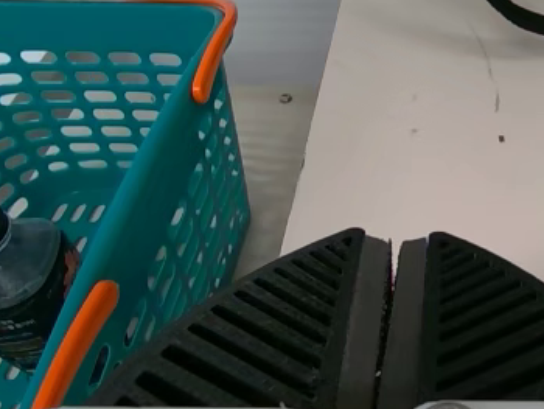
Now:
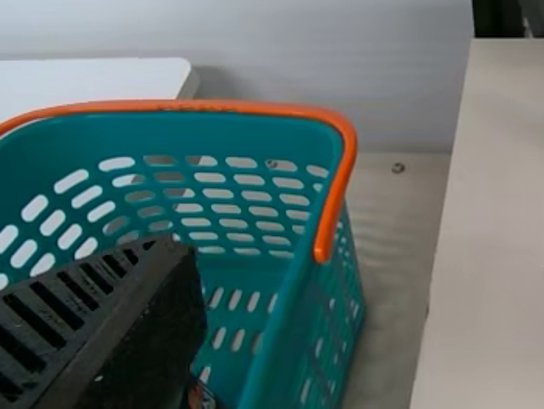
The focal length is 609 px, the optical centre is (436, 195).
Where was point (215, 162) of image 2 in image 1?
[97, 59]
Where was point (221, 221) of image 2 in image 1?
[103, 129]
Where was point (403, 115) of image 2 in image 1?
[294, 71]
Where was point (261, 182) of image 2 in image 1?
[145, 81]
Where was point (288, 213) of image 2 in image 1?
hidden
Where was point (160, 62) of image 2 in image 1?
hidden
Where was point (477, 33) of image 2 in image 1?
out of view
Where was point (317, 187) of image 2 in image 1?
hidden
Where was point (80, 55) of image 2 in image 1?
out of view
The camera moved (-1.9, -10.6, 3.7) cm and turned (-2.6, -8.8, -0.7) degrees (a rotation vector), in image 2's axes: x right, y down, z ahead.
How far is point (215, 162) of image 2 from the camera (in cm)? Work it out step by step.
Same point in image 1: (97, 59)
Lens distortion: small
With the camera's turn undone = (97, 59) rotated by (2.6, 8.8, 0.7) degrees = (210, 37)
Shift in y = 37 − 162 = -125 px
Pixels from centre = 37 − 195 = -158 px
Depth = (focal length × move down − pixels from centre × move ahead) ÷ shift = (609 × (-10.6) − (-158) × 3.7) ÷ (-125) = (-6455.4 − (-584.6)) ÷ (-125) = -5870.8 ÷ (-125) = 47.0 cm
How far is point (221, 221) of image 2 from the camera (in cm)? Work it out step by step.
Same point in image 1: (103, 129)
Lens distortion: small
With the camera's turn undone = (103, 129) rotated by (2.6, 8.8, 0.7) degrees = (215, 103)
Shift in y = 103 − 221 = -118 px
Pixels from centre = 103 − 195 = -92 px
Depth = (focal length × move down − pixels from centre × move ahead) ÷ shift = (609 × (-10.6) − (-92) × 3.7) ÷ (-118) = (-6455.4 − (-340.4)) ÷ (-118) = -6115 ÷ (-118) = 51.8 cm
